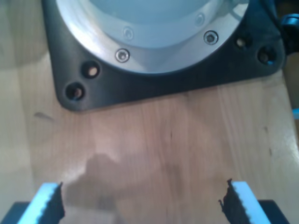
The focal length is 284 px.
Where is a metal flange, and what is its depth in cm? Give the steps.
Position in the image: (153, 60)
Edges: (74, 36), (229, 36)
Size in the image = 229 - 74 = 155 px
Actual size ≈ 8.9 cm
Distance from the camera = focal length × actual size / size in the image = 284 × 8.9 / 155 = 16.3 cm
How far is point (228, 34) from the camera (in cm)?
16.1
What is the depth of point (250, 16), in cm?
16.4
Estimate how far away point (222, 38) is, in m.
0.161
